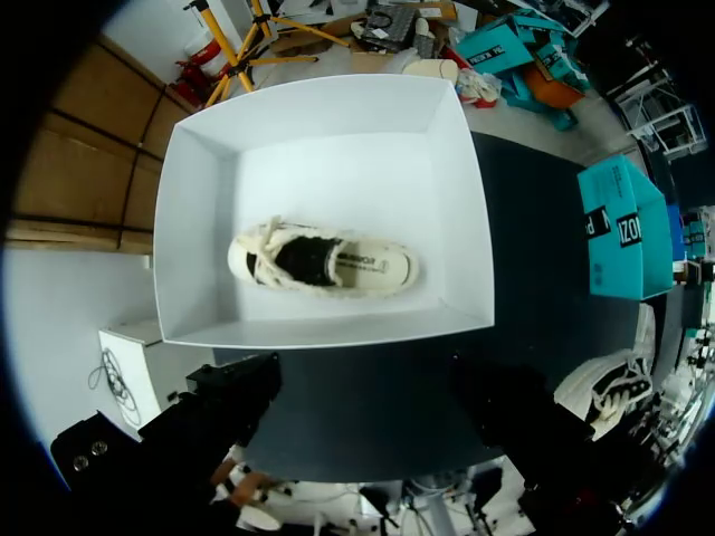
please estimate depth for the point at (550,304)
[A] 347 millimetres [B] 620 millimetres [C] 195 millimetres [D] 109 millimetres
A
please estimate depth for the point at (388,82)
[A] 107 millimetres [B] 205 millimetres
B
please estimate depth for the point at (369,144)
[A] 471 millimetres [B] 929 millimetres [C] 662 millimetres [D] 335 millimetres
D
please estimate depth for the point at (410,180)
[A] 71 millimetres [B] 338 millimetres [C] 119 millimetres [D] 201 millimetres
B
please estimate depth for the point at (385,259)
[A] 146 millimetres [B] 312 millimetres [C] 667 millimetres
B
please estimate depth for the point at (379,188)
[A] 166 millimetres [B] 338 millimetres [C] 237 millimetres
B
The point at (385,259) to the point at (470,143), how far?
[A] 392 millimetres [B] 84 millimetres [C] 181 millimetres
C
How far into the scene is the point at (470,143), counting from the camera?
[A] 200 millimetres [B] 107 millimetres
A
